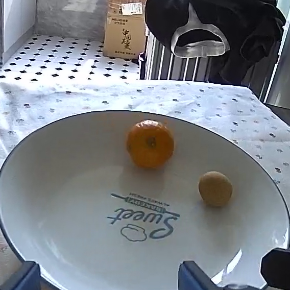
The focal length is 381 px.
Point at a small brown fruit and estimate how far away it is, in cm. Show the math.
Pixel: (215, 188)
Edges: (215, 172), (215, 208)
Apparent size = 208 - 172 = 36 px
Physical size ~ 2.9 cm
Distance from the camera = focal length * physical size / apparent size = 381 * 2.9 / 36 = 30.7 cm
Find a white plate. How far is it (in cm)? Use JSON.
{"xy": [64, 247], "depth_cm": 25.2}
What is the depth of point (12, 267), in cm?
23.7
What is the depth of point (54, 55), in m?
2.369
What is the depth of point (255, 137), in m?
0.404
